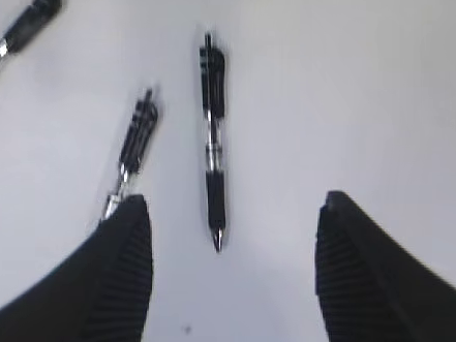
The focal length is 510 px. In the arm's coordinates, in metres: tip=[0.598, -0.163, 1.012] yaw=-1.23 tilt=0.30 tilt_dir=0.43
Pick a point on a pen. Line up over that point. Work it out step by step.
Pen: pixel (41, 11)
Spot straight below the gripper: (233, 99)
Gap right in the picture ≈ -0.122 m
Gap up in the picture ≈ 0.056 m
Picture right, in the arm's axes = (cos(yaw), sin(yaw)) = (cos(-1.23), sin(-1.23)) = (0.334, -0.942)
Picture up, in the arm's axes = (-sin(yaw), cos(yaw)) = (0.942, 0.334)
Move = gap right × picture right + gap up × picture up = -0.122 × (0.334, -0.942) + 0.056 × (0.942, 0.334) = (0.012, 0.134) m
Goal = tip + move = (0.598, -0.163) + (0.012, 0.134) = (0.610, -0.029) m
Distance to move = √(0.012² + 0.134²) = 0.135 m
Lined up before moving (within 0.02 m)? 0.135 ≥ 0.02, so no
